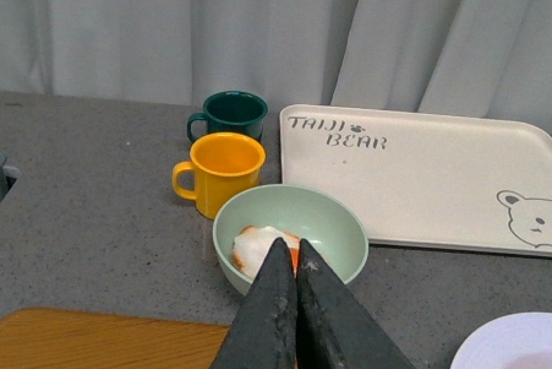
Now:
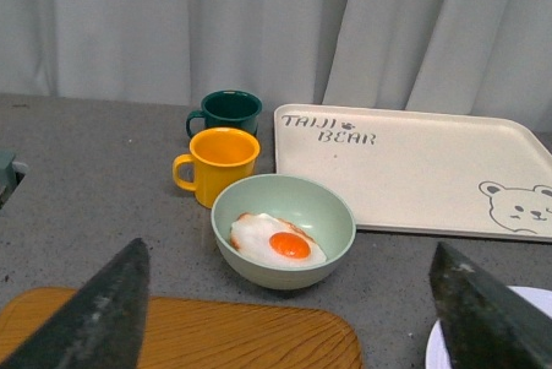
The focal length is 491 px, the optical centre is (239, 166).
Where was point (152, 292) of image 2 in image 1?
[148, 313]
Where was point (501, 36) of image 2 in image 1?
[521, 35]
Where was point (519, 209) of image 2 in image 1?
[540, 221]
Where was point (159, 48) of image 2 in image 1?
[159, 45]
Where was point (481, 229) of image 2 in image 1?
[500, 244]
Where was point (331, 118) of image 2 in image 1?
[339, 120]
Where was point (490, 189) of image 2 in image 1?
[508, 199]
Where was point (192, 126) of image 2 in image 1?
[193, 129]
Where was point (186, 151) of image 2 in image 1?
[187, 157]
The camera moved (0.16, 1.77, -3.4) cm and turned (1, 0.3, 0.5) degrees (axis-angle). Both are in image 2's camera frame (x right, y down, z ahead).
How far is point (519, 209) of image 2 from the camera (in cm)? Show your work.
In image 1: (540, 221)
Lens distortion: small
Without the rotation = (540, 221) rotated by (-1, -0.3, -0.5) degrees = (538, 227)
Parallax in x = 538 − 519 = 19 px
Pixels from centre = 538 − 239 = 299 px
Depth = (focal length × move right − pixels from centre × move ahead) ÷ parallax = (491 × 0.16 − 299 × (-3.4)) ÷ 19 = (78.56 − (-1016.6)) ÷ 19 = 1095.16 ÷ 19 = 57.6 cm
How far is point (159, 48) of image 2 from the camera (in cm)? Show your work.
In image 1: (159, 45)
Lens distortion: small
Without the rotation = (159, 45) rotated by (-1, -0.3, -0.5) degrees = (156, 55)
Parallax in y = 55 − 48 = 7 px, too small to triangulate
Depth ≈ 70.2 cm
